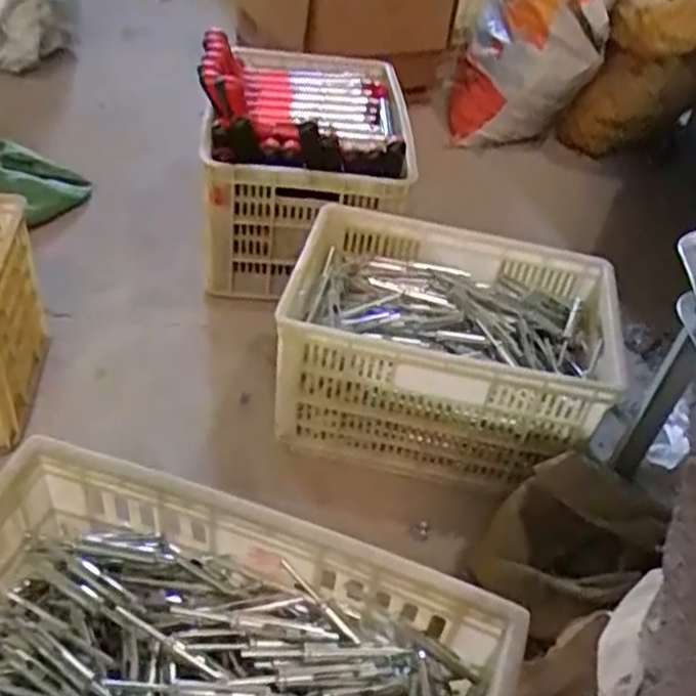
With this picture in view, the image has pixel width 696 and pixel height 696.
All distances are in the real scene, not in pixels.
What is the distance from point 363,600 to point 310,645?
6.6 cm

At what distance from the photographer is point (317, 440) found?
1.118 metres

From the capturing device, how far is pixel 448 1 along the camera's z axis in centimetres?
199.4

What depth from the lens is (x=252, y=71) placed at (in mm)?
1351

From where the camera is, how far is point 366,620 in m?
0.746

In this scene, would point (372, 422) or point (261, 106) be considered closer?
point (372, 422)

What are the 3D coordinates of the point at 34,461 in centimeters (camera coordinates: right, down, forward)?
(-29.9, 10.8, 71.2)

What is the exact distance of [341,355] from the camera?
3.299 feet

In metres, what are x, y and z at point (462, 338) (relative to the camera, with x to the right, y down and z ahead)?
(0.169, -0.014, 1.108)

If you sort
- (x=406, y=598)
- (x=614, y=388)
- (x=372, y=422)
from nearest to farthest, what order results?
1. (x=406, y=598)
2. (x=614, y=388)
3. (x=372, y=422)

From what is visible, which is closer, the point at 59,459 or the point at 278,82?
the point at 59,459

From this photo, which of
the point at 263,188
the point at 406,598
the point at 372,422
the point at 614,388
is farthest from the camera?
the point at 263,188

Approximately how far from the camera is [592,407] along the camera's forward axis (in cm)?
97.6

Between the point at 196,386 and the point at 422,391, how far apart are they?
1.559 ft

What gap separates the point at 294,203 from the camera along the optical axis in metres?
1.280

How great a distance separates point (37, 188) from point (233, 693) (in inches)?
41.20

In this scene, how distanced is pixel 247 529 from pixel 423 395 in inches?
15.07

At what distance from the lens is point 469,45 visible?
2111 mm

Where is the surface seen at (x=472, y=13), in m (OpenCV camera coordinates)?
(0.344, -0.924, 2.064)

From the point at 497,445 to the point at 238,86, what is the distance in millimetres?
691

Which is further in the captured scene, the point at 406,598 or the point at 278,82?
the point at 278,82

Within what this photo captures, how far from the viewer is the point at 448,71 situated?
2180 mm

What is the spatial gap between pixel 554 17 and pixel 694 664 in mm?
1665
